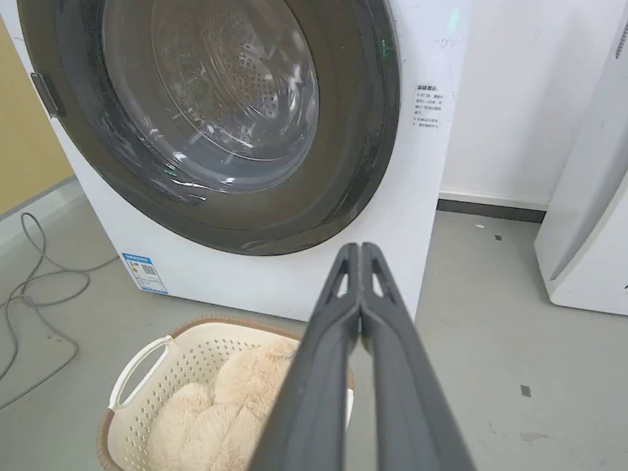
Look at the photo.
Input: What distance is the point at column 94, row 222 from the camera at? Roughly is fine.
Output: roughly 112 centimetres
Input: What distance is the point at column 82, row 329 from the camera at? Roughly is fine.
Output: roughly 79 centimetres
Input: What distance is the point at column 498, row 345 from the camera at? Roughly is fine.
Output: roughly 65 centimetres
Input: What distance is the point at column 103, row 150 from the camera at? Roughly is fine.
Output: roughly 53 centimetres
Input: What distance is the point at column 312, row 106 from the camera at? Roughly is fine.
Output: roughly 45 centimetres
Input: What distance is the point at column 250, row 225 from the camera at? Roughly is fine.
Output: roughly 53 centimetres
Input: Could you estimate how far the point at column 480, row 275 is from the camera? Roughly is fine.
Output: roughly 80 centimetres
